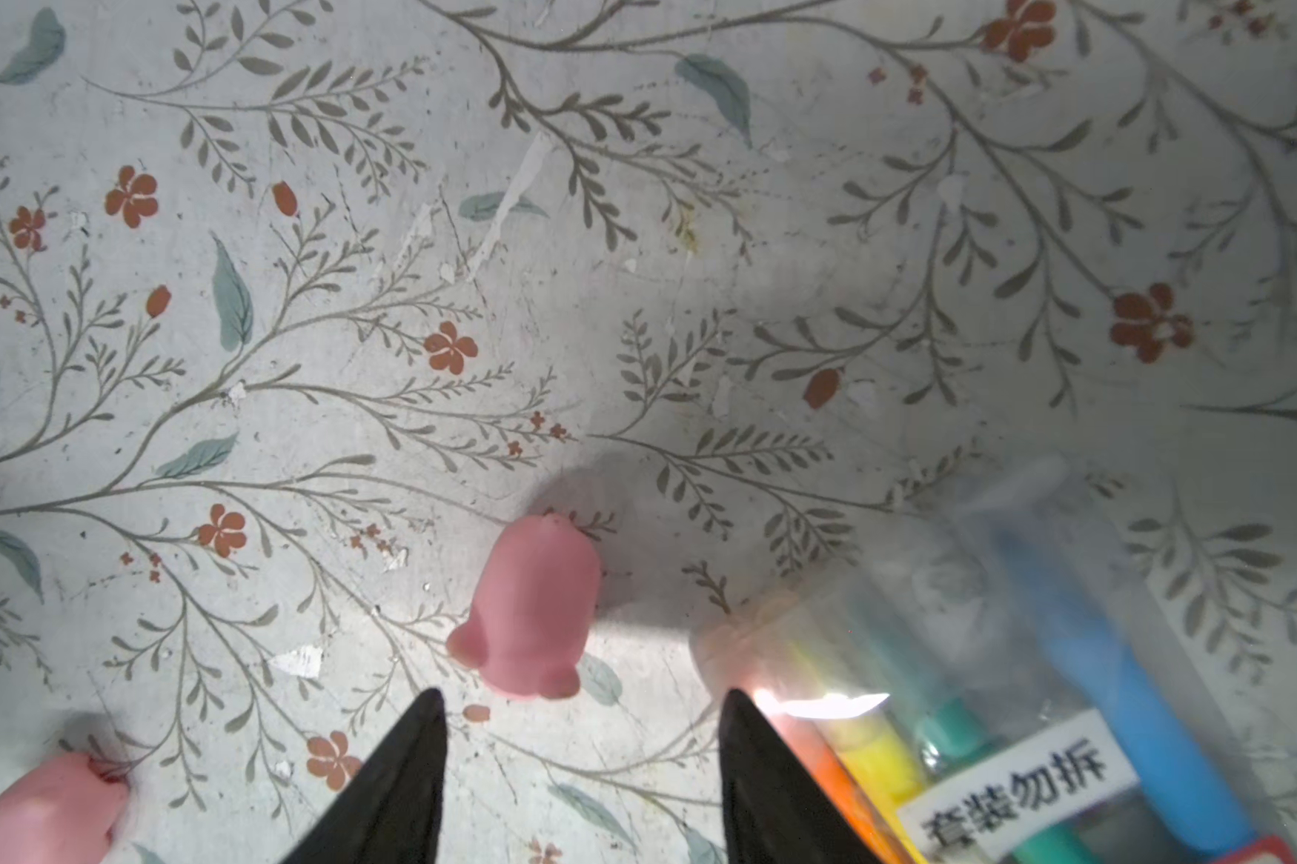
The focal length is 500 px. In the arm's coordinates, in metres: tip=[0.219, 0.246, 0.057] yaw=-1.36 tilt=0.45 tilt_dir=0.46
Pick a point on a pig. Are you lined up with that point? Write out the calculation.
Pig: at (525, 607)
Where the gripper would land: (591, 646)
Offset right in the picture ≈ -0.015 m
Offset up in the picture ≈ 0.010 m
Picture right, in the arm's axes = (cos(yaw), sin(yaw)) = (cos(-1.36), sin(-1.36)) = (0.209, -0.978)
Picture up, in the arm's axes = (-sin(yaw), cos(yaw)) = (0.978, 0.209)
Move = offset right × picture right + offset up × picture up = -0.015 × (0.209, -0.978) + 0.010 × (0.978, 0.209) = (0.007, 0.017) m
New position = tip + move = (0.219, 0.246) + (0.007, 0.017) = (0.226, 0.263) m
Distance to move = √(0.007² + 0.017²) = 0.018 m
Lined up (within 0.02 m)? 0.018 < 0.02, so yes
